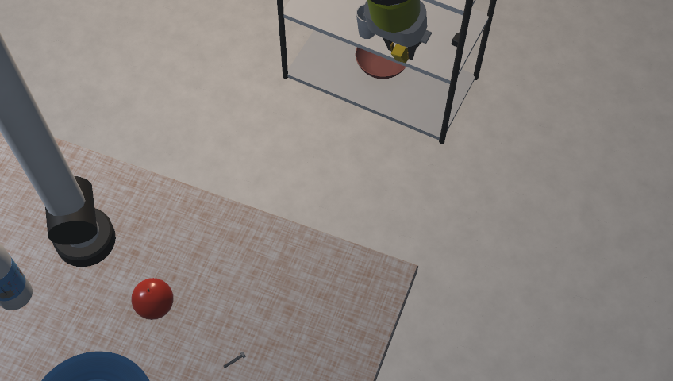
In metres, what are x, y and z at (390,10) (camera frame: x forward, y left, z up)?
(1.117, -0.067, 0.224)

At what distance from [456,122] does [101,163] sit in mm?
1367

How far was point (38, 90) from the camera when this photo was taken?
9.198 feet

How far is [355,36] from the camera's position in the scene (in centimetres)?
253.2

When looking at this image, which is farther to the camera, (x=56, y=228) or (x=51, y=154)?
(x=56, y=228)

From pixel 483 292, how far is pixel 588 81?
81.9cm

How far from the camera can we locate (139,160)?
8.784 feet

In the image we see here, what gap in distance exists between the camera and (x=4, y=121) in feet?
3.925

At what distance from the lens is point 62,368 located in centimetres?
144.7

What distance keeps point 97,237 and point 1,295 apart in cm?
18.0

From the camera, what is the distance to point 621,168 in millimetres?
2673

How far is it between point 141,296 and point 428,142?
1425mm

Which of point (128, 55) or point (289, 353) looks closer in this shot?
point (289, 353)

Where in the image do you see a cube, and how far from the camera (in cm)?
(400, 53), 131.4 cm

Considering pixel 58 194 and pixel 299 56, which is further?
pixel 299 56

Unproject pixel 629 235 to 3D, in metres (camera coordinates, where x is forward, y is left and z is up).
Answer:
(2.563, -0.837, -0.128)

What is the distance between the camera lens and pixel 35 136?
1246mm

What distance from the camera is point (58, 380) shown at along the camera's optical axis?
1.440 meters
